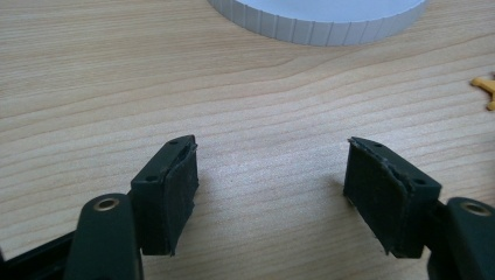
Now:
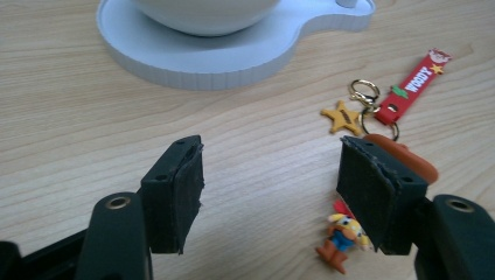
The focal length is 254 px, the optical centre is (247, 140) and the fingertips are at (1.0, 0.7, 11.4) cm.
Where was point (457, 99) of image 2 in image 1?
out of view
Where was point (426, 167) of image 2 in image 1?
out of view
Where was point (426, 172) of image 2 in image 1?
out of view
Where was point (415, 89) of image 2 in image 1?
out of view
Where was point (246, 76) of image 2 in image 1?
[372, 30]
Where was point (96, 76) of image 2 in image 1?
[194, 22]
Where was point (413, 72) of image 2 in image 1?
out of view
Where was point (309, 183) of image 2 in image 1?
[463, 172]
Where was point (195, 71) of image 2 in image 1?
[312, 20]
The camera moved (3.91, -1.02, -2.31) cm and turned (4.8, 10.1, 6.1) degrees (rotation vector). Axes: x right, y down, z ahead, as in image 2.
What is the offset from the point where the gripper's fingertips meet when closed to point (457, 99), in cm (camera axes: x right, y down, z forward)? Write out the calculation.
Same point in image 1: out of view, so can't triangulate
Depth by eye ≈ 20.4 cm
Right of the camera = (x − centre x) × depth ÷ focal length = (457 − 247) × 20.4 ÷ 254 = 16.9 cm
Down from the camera = (y − centre y) × depth ÷ focal length = (99 − 140) × 20.4 ÷ 254 = -3.3 cm
From the fingertips = (right, down, depth) − fingertips = (16.9, -3.3, 20.4) − (1.0, 0.7, 11.4) = (15.9, -4.0, 9.0) cm
Between the fingers? no
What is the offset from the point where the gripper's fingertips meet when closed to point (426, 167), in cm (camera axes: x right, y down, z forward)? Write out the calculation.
Same point in image 1: out of view, so can't triangulate
Depth by eye ≈ 12.2 cm
Right of the camera = (x − centre x) × depth ÷ focal length = (426 − 247) × 12.2 ÷ 254 = 8.6 cm
Down from the camera = (y − centre y) × depth ÷ focal length = (167 − 140) × 12.2 ÷ 254 = 1.3 cm
From the fingertips = (right, down, depth) − fingertips = (8.6, 1.3, 12.2) − (1.0, 0.7, 11.4) = (7.6, 0.6, 0.8) cm
Between the fingers? no
